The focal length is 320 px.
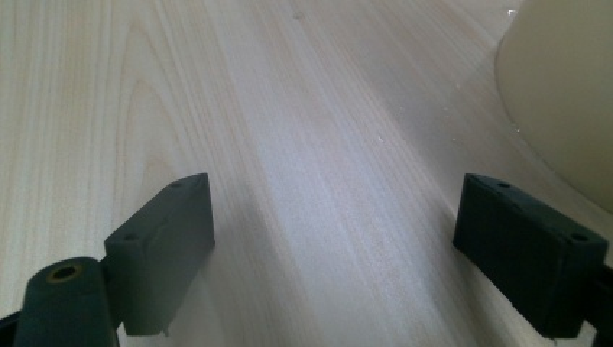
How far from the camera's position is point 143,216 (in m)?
0.06

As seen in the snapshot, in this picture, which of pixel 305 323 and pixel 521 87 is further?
pixel 521 87

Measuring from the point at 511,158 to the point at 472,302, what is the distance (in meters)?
0.06

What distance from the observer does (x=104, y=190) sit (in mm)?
111

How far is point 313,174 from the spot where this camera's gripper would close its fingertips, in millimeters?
9

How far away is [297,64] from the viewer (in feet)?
0.46

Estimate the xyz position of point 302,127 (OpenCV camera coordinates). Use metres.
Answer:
(-0.001, -0.018, 0.124)

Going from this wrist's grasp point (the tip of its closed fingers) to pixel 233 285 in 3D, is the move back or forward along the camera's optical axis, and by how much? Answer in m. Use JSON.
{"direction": "back", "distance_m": 0.017}

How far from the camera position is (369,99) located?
13.1 centimetres

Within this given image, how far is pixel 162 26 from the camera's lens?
15.4 centimetres

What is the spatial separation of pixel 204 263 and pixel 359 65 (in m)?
0.10

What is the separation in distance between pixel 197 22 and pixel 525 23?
144 mm

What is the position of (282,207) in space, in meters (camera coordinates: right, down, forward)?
(-0.008, 0.012, 0.108)

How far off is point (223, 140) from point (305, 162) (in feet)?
0.11

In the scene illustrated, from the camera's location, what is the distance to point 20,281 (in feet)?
0.31

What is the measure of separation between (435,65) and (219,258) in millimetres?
121

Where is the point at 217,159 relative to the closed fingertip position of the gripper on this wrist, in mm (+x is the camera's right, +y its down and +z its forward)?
(-42, -11, 5)

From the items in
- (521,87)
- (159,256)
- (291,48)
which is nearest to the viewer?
(159,256)

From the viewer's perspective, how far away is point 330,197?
0.11 metres

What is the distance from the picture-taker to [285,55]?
0.14m

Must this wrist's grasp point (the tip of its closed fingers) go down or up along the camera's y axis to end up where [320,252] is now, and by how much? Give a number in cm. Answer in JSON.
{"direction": "down", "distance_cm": 1.9}

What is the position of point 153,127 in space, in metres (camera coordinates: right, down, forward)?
(-0.060, -0.018, 0.124)

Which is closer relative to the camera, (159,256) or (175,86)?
(159,256)

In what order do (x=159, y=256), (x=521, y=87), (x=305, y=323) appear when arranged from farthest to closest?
1. (x=521, y=87)
2. (x=305, y=323)
3. (x=159, y=256)

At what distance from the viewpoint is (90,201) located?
0.11 m

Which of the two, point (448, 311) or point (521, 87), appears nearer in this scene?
point (448, 311)
